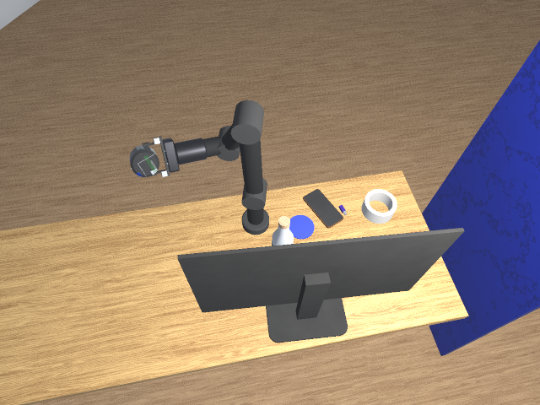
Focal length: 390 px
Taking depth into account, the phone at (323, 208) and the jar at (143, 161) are 592mm apart.
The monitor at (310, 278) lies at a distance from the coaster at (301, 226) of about 394mm.
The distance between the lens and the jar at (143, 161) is 964mm.
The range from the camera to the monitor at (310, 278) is 860mm.
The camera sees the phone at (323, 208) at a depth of 1275mm.
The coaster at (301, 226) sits 1243mm from the camera.
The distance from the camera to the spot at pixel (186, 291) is 1128mm.
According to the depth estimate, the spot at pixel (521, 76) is 1067mm from the camera.
